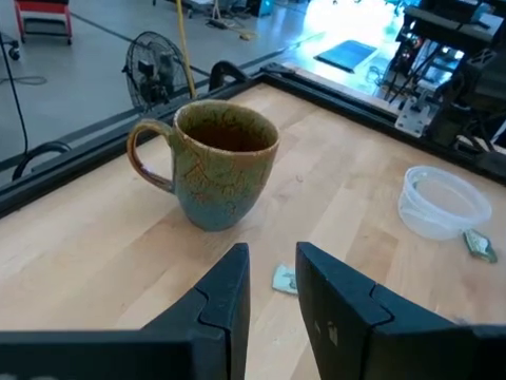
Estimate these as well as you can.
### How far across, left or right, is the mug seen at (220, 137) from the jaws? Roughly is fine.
left: 3 centimeters

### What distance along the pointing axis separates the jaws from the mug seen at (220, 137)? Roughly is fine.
28 centimeters

